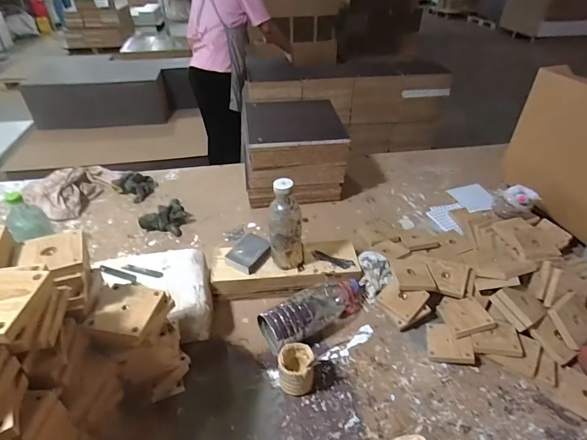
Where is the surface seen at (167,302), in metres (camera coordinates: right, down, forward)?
(-0.187, 0.122, 0.541)

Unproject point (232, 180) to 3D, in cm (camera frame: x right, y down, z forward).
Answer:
(-19.9, -12.8, 118.8)

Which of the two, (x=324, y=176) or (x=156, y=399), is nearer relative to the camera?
(x=156, y=399)

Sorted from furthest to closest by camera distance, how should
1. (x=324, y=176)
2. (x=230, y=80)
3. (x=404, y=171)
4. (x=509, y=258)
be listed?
(x=230, y=80) → (x=404, y=171) → (x=324, y=176) → (x=509, y=258)

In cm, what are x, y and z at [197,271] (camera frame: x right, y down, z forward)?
(-21.0, 11.2, 80.1)

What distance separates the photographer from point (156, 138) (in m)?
2.599

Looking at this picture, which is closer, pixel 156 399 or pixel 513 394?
pixel 156 399

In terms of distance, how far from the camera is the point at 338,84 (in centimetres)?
205.0

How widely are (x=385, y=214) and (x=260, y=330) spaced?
568mm

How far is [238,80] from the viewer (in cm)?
210.3

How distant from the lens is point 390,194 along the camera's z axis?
1.235 m

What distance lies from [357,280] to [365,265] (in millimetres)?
37

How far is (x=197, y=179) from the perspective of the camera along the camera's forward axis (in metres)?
1.209

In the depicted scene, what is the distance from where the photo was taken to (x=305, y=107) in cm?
111.7

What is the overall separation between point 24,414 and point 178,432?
31.6 centimetres

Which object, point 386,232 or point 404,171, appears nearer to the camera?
point 386,232

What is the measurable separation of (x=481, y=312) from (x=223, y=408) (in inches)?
22.00

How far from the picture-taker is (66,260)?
0.470 metres

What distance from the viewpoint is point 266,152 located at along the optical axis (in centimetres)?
101.0

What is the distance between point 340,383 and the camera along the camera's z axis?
703mm

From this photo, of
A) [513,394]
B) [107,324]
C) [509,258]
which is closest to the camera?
[107,324]

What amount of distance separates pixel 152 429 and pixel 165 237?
1.729 ft

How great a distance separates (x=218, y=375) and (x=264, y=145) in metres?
0.603
